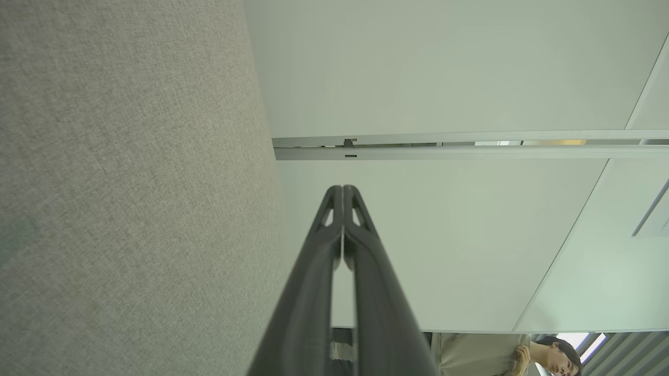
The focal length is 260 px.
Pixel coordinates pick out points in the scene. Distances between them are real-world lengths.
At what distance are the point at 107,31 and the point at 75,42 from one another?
0.95 inches

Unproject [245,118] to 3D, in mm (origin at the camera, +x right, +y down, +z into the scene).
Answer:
(-117, -77, 326)

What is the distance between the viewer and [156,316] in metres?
0.180

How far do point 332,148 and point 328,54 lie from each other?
0.834 ft

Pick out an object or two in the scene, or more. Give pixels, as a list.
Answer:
- person (543, 355)

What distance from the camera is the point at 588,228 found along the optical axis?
806mm

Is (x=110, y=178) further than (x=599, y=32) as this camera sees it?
No

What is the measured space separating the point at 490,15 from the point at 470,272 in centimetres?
86.7

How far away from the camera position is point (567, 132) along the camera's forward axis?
2.157ft

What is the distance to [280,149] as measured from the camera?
76.9 centimetres

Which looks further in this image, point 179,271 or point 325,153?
point 325,153

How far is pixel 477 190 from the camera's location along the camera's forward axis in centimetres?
79.2

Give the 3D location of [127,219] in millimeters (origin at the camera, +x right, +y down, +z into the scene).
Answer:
(-136, 27, 160)

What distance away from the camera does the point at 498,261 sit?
36.62 inches

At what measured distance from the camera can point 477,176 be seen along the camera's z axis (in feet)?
2.517

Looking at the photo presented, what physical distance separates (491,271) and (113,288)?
3.723 feet

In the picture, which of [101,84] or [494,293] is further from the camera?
[494,293]

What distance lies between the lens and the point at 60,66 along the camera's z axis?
12.2cm
